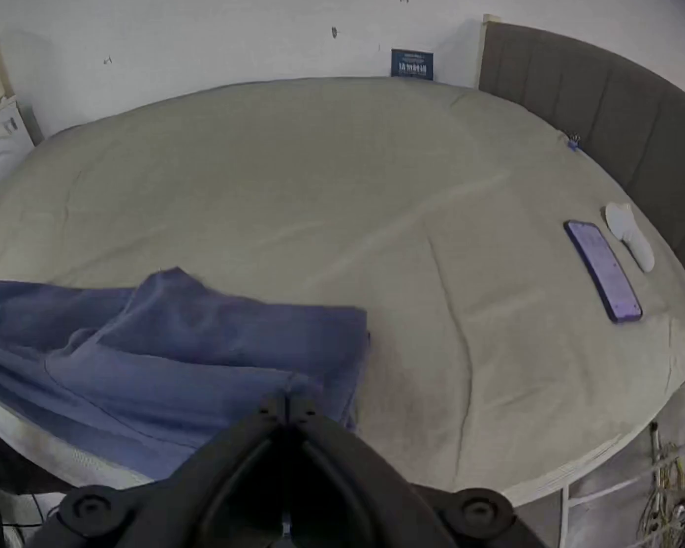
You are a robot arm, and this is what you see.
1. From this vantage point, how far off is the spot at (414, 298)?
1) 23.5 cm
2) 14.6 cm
1) 23.5 cm
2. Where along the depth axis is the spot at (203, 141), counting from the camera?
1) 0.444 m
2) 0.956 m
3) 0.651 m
1) 0.444 m
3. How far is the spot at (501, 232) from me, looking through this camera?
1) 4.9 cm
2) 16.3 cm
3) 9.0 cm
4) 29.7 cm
4) 29.7 cm
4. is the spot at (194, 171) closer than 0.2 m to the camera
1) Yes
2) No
2) No
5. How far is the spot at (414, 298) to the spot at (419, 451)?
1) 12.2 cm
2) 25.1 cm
1) 12.2 cm
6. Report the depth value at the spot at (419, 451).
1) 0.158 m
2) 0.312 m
1) 0.158 m
